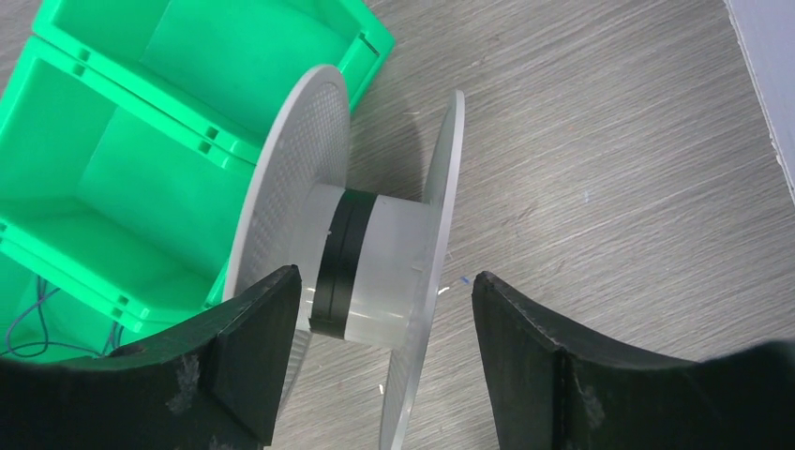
the green plastic bin seen at <123, 191> fingertip range: 28.3 cm.
the spool seen at <363, 239> horizontal side vs hand: Left.
the spool seen at <363, 239> along-axis offset from the gripper tips: 3.8 cm.
